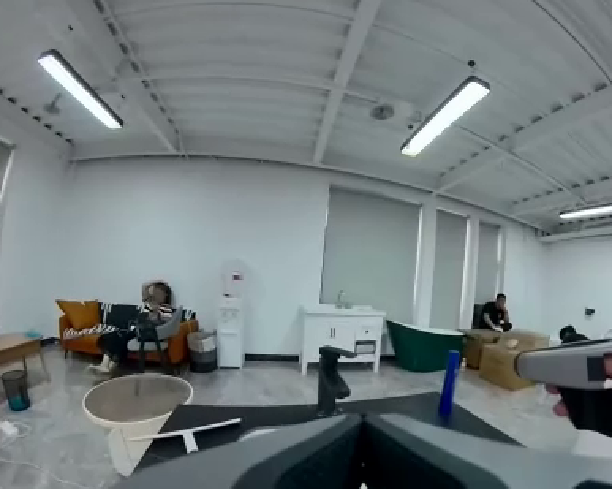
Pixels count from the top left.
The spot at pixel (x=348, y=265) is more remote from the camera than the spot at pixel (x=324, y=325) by 2.3 feet.
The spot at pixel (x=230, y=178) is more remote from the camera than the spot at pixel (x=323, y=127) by 2.5 feet.
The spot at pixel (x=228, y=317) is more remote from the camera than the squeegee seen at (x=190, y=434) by 7.6 feet.
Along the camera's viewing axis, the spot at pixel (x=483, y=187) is 10.5 feet out.
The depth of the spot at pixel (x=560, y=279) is 10.3 feet.
